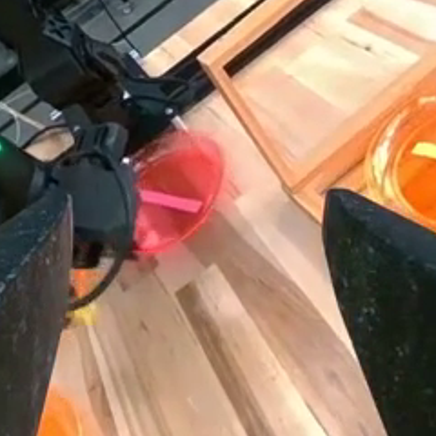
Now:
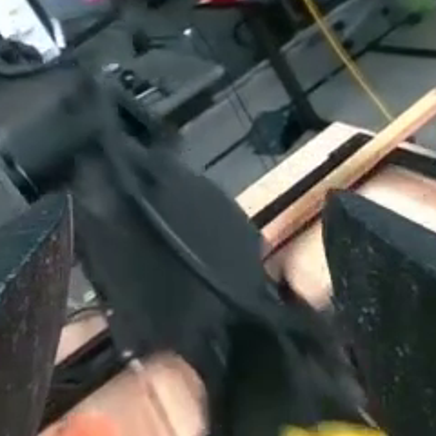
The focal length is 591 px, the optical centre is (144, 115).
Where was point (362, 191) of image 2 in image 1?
out of view
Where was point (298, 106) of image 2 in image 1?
out of view
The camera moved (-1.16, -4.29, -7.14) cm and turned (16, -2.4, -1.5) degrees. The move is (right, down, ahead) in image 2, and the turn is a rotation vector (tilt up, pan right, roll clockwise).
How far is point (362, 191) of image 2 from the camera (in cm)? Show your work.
In image 1: out of view, so can't triangulate
Depth by eye ≈ 75.9 cm
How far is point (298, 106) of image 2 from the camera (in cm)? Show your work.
In image 1: out of view, so can't triangulate
Depth by eye ≈ 276.6 cm
